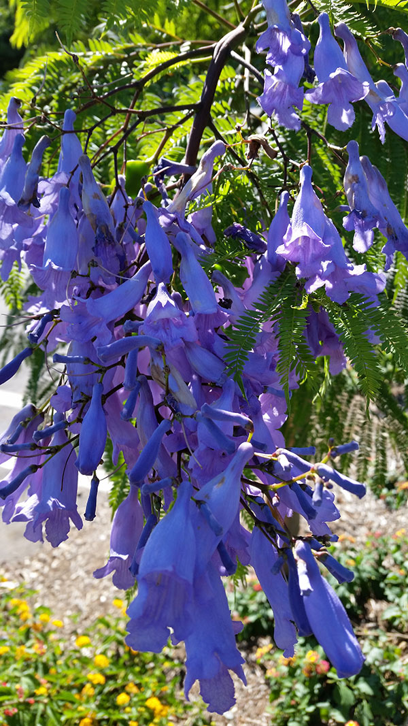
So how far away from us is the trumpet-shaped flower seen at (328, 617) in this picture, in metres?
0.268 metres.
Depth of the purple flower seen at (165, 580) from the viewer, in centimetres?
26.8 centimetres.
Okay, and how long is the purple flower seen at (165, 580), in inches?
1.8 inches.
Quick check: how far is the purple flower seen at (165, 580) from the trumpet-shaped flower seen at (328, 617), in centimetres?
4.6 centimetres.
